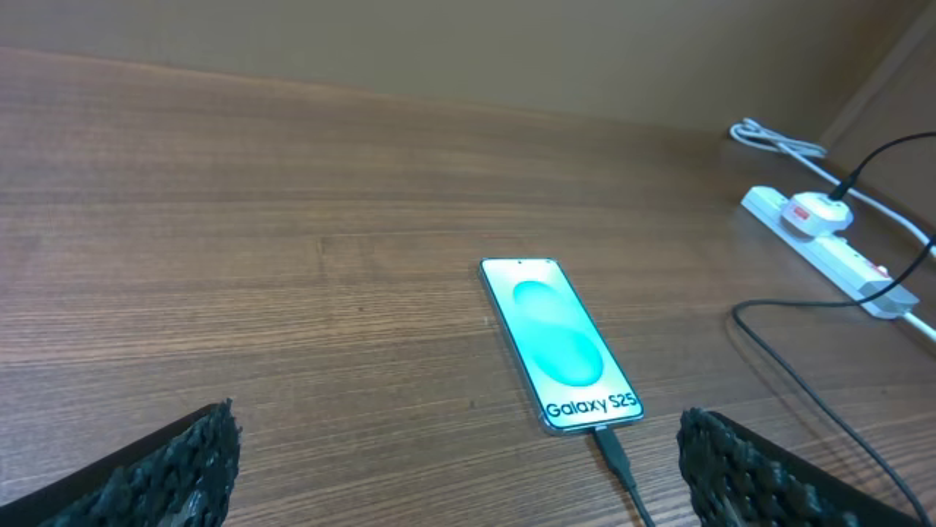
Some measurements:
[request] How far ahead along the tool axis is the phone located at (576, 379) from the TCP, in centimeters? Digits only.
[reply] 16.7
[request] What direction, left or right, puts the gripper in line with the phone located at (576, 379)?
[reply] right
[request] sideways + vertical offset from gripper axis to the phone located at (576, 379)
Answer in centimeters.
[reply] 6.9 right, then 12.5 down
